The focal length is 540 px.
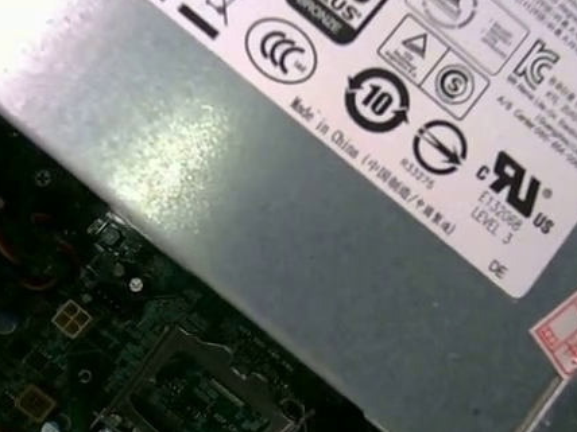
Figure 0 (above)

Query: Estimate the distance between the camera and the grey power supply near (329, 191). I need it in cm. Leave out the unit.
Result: 5.5
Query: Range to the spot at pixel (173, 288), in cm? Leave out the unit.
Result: 19.2
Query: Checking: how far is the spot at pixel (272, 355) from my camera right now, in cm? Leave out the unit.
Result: 19.1
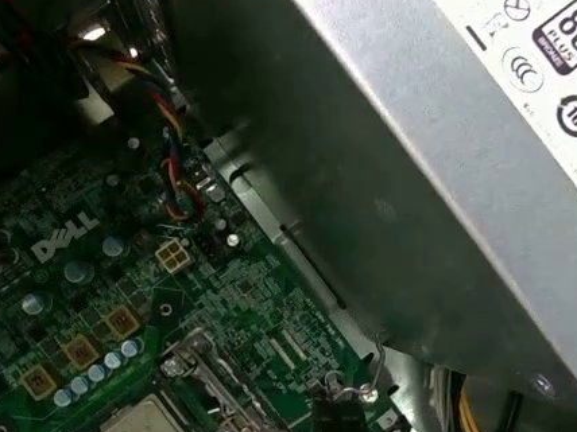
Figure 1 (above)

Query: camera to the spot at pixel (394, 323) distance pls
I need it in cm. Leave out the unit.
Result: 16.4
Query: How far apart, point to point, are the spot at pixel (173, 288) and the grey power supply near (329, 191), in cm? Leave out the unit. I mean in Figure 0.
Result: 14.7
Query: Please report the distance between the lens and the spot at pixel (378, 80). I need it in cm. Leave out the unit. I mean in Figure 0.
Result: 5.7
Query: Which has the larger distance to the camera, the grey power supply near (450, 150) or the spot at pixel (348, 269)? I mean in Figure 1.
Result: spot at pixel (348, 269)
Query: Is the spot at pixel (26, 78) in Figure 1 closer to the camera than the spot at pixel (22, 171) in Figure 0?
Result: yes
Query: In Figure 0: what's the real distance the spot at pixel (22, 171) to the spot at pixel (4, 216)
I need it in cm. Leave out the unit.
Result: 1.7
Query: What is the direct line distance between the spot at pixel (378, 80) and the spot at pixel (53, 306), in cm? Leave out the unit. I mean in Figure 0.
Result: 16.5
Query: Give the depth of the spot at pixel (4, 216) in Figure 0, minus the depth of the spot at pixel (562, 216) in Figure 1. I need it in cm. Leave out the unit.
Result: 11.0
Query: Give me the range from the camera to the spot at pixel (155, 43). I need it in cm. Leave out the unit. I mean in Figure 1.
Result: 20.0
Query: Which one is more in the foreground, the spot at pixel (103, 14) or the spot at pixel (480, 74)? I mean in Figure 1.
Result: spot at pixel (480, 74)
